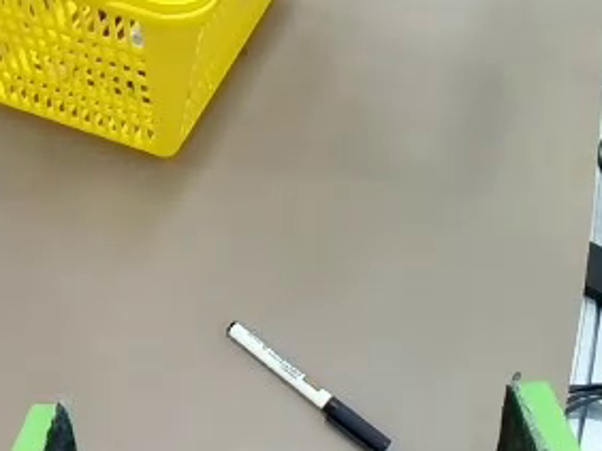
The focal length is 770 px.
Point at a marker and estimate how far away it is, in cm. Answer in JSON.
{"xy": [342, 417], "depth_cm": 49.1}
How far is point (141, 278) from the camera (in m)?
0.560
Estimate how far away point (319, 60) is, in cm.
73.3
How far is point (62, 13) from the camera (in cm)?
51.3
